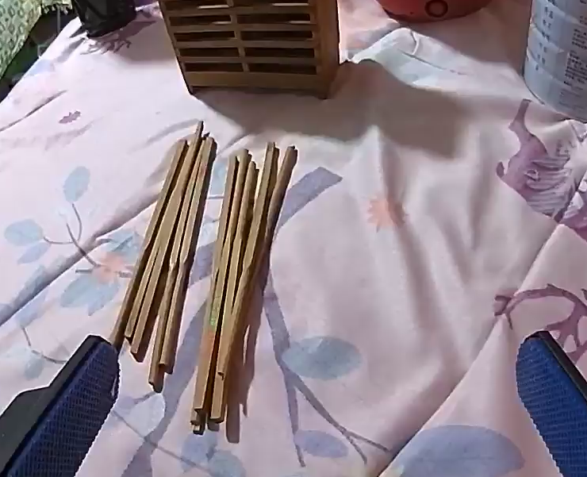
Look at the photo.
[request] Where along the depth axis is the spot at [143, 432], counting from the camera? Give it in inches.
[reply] 10.0 inches.
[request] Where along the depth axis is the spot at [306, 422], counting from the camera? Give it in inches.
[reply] 9.8 inches.
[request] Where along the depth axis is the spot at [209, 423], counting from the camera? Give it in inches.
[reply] 10.1 inches.
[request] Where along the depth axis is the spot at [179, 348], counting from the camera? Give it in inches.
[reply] 11.3 inches.
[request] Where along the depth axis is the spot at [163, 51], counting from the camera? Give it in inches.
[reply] 20.2 inches.
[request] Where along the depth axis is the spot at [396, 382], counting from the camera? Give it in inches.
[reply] 10.0 inches.
